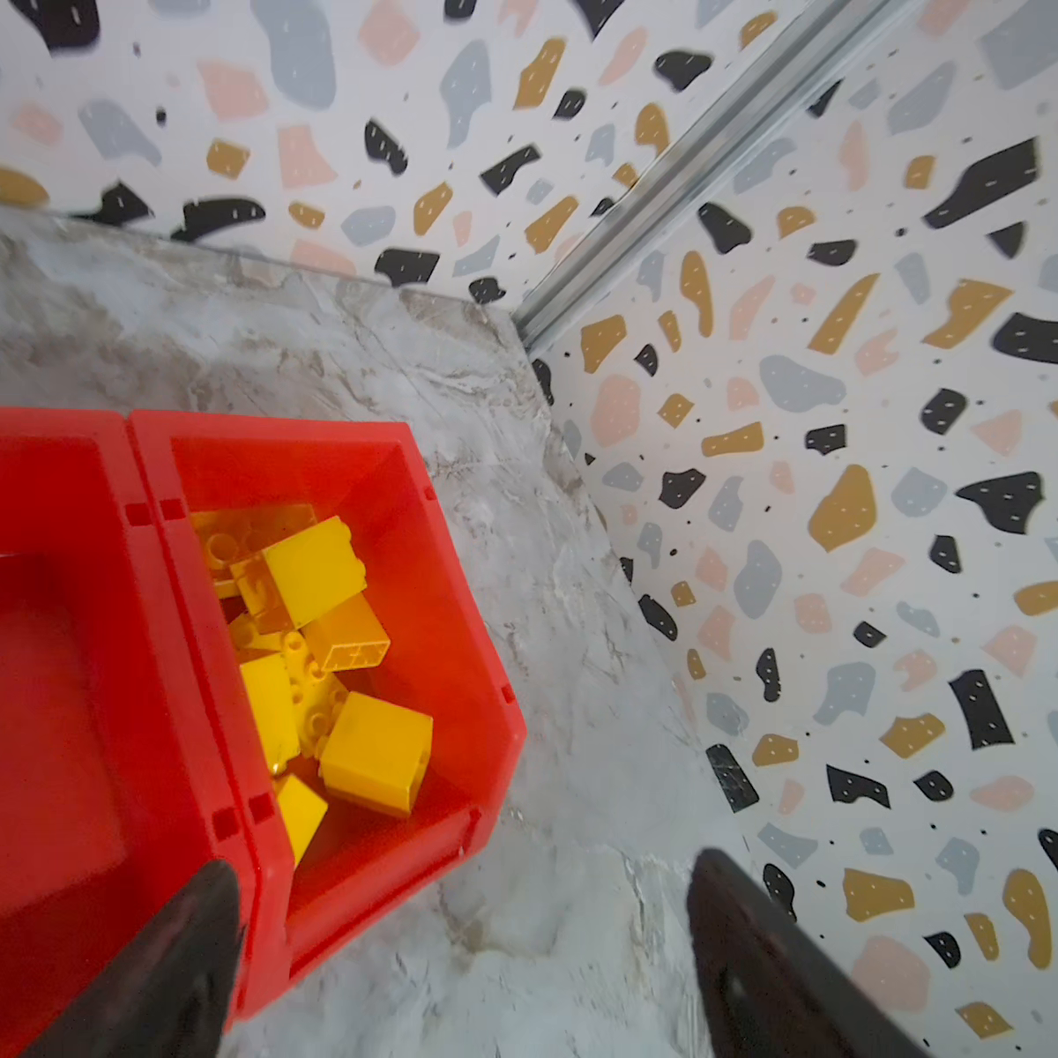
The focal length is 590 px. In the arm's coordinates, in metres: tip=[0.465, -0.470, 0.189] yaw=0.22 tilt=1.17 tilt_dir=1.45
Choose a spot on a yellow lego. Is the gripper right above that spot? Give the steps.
Yellow lego: at (376, 755)
Going straight down, the gripper lands at: (157, 945)
Gap right in the image ≈ 0.060 m
Gap up in the image ≈ 0.062 m
Image right, in the arm's axes = (cos(yaw), sin(yaw)) = (cos(0.22), sin(0.22)) = (0.976, 0.218)
Image up, in the arm's axes = (-sin(yaw), cos(yaw)) = (-0.218, 0.976)
Move = gap right * image right + gap up * image up = 0.060 * (0.976, 0.218) + 0.062 * (-0.218, 0.976) = (0.045, 0.074) m
Target = tip + move = (0.465, -0.470) + (0.045, 0.074) = (0.510, -0.396) m
Length of the move = sqrt(0.045^2 + 0.074^2) = 0.087 m
Lined up (within 0.02 m)? 0.087 >= 0.02, so no
